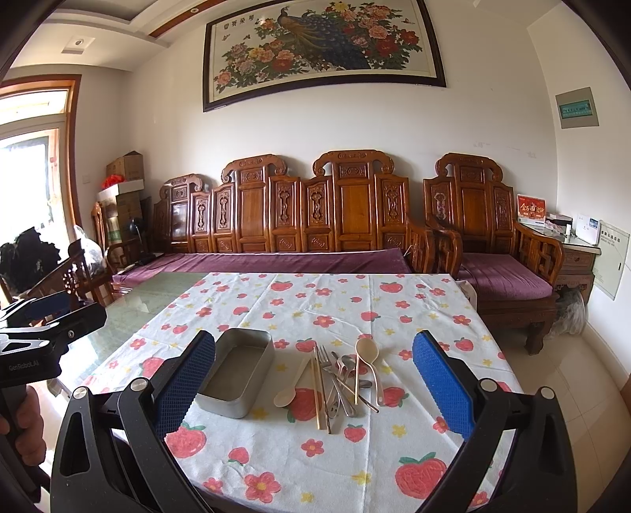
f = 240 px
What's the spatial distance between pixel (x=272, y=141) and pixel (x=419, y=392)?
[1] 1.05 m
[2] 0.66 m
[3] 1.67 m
[3]
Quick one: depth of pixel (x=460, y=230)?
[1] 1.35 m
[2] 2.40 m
[1]
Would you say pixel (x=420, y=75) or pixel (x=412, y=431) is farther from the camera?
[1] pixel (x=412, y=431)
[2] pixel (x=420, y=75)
[2]
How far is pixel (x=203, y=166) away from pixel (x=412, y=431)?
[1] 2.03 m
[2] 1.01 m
[1]
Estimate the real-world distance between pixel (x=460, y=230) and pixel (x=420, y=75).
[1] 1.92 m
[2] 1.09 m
[2]
